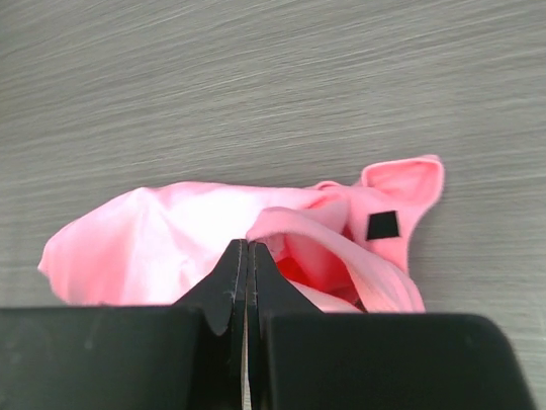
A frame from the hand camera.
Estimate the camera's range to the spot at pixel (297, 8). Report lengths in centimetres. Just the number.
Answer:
36.0
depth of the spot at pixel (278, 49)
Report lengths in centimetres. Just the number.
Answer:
36.1
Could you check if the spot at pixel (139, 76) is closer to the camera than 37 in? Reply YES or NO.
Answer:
YES
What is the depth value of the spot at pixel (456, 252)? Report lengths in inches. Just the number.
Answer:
11.1
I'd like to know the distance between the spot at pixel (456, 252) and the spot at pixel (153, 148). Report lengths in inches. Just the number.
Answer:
11.4
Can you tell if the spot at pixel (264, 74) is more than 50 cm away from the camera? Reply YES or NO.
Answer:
NO
